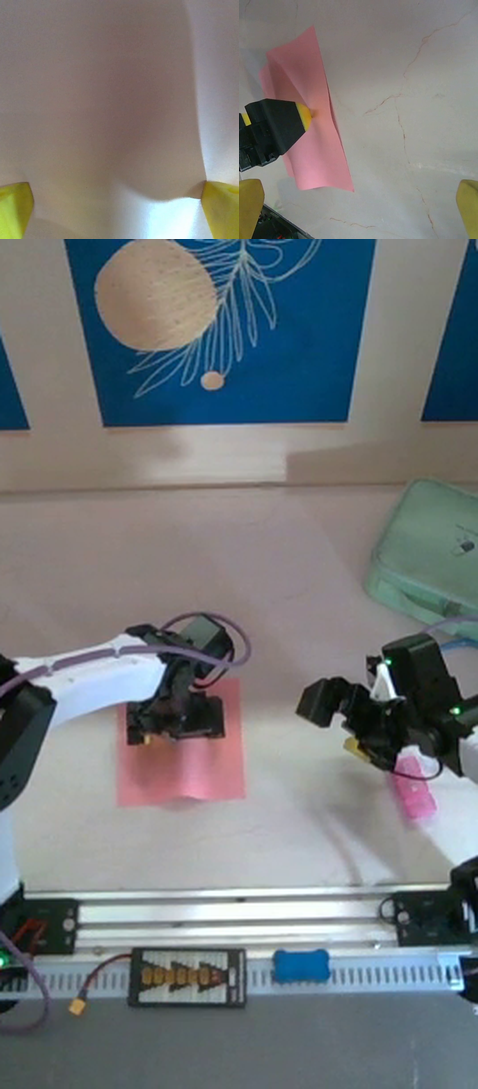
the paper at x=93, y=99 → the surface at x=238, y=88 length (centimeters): 5.7
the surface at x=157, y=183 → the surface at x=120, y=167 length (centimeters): 2.0
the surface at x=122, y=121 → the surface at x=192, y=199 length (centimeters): 5.5
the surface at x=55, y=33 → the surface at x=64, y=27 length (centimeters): 0.4
